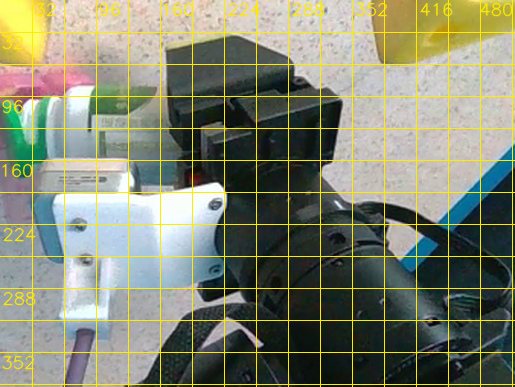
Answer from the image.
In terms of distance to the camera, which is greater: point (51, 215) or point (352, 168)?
Point (352, 168)

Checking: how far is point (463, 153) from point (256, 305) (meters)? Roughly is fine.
0.50 m

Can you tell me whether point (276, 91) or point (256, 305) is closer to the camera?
Point (256, 305)

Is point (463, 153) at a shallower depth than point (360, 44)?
No

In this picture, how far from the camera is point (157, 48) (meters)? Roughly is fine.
0.36 m

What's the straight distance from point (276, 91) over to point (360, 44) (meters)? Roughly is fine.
0.22 m

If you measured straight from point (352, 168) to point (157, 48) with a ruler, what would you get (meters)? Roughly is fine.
0.25 m

